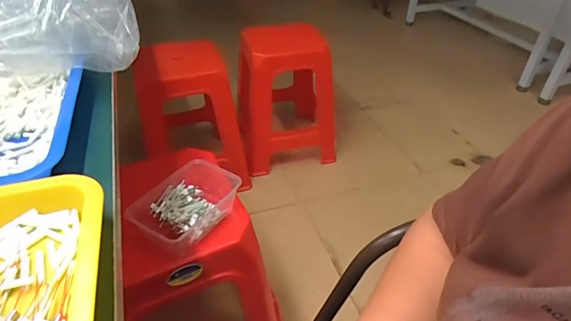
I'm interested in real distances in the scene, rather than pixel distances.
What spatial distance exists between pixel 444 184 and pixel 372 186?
30.3 centimetres

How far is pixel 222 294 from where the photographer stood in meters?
0.938

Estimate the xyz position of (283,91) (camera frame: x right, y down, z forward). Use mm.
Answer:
(-7, -281, 1548)

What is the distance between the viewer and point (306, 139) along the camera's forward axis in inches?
55.18

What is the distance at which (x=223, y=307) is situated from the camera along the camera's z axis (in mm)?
957

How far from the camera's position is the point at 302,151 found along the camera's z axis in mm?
1451

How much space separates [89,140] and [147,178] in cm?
49.4

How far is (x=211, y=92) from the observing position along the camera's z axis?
114.5cm

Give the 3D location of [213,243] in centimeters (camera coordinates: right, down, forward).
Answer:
(-12.0, 13.9, 63.6)

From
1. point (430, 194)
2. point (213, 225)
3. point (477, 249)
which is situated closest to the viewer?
point (477, 249)

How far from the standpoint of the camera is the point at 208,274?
64.4cm

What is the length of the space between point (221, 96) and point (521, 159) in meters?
0.977

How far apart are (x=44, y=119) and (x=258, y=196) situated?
3.202 ft

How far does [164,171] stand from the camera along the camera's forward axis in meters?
0.872

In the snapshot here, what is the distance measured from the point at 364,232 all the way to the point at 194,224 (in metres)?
1.042

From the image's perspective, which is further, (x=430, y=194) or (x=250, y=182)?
(x=430, y=194)

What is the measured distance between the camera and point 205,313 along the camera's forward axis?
951 millimetres

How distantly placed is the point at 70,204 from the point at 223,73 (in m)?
0.829

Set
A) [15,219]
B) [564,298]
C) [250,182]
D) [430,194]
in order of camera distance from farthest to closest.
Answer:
1. [430,194]
2. [250,182]
3. [15,219]
4. [564,298]

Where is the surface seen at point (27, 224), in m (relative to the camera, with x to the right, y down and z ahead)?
(-0.210, 0.052, 0.311)

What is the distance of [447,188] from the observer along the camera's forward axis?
1.544 m

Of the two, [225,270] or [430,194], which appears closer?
[225,270]

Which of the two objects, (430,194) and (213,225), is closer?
(213,225)
